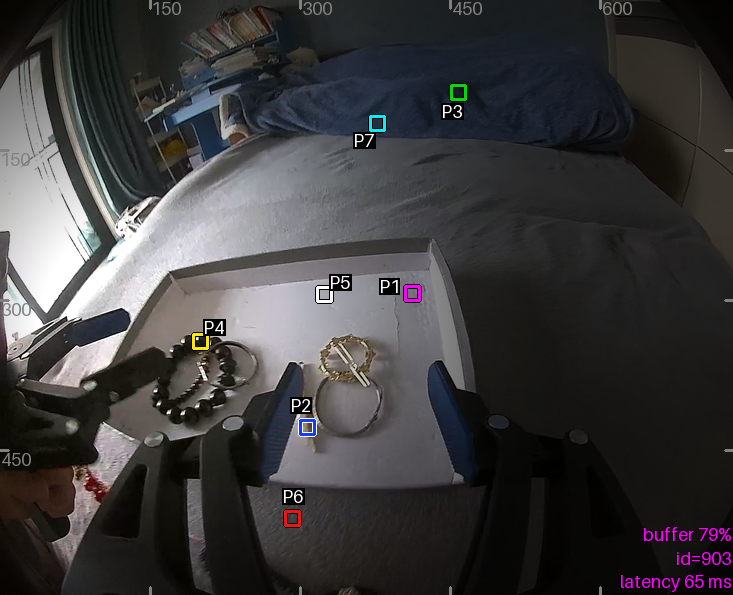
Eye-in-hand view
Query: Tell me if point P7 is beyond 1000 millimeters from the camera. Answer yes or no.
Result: no
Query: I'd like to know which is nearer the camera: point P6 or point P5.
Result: point P6
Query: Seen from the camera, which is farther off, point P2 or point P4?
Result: point P4
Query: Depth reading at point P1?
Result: 236 millimeters
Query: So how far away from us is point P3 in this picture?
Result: 626 millimeters
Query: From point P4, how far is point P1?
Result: 190 millimeters
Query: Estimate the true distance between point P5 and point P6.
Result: 184 millimeters
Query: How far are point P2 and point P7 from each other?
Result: 830 millimeters
